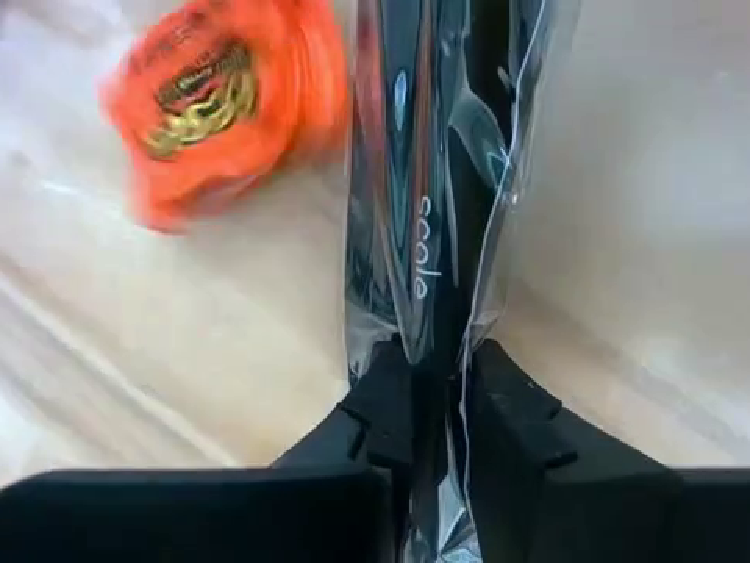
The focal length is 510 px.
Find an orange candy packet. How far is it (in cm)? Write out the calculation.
Location: (225, 93)
Edge pixels: (126, 145), (340, 34)
Size in the image = √((340 − 126)² + (145 − 34)²) = 241 px
Physical size ≈ 6.5 cm
Distance = focal length × physical size ÷ size in the image = 510 × 6.5 ÷ 241 = 13.8 cm
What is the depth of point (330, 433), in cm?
6.5
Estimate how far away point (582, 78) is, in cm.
11.5
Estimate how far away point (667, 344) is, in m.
0.121
